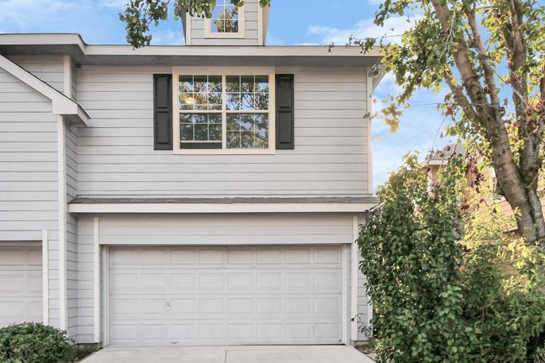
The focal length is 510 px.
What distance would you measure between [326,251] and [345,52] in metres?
3.68

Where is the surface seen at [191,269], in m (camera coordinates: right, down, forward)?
(-1.52, 1.64, 9.27)

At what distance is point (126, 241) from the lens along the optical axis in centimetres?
903

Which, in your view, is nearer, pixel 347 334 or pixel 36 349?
pixel 36 349

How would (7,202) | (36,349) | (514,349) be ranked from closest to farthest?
(514,349), (36,349), (7,202)

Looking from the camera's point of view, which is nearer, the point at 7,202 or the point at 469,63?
the point at 469,63

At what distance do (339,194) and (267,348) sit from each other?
3.08 m

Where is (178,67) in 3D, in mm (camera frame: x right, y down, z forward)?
(-1771, -2128, 9371)

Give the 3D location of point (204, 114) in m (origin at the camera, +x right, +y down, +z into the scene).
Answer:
(-1.29, -1.26, 9.48)

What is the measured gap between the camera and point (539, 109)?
658cm

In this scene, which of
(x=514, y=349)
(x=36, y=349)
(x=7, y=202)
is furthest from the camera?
(x=7, y=202)

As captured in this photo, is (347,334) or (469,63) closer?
(469,63)

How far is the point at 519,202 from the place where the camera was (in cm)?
650

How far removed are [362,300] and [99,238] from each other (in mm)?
4895

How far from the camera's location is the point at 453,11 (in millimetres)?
6234

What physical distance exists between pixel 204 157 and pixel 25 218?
3271 mm

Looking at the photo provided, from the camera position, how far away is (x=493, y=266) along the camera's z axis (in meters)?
5.79

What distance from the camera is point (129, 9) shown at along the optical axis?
6880mm

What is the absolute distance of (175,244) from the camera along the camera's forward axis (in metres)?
9.10

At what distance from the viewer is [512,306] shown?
546 cm

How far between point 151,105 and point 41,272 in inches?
142

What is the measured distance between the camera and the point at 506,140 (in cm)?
661

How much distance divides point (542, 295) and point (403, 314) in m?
1.38
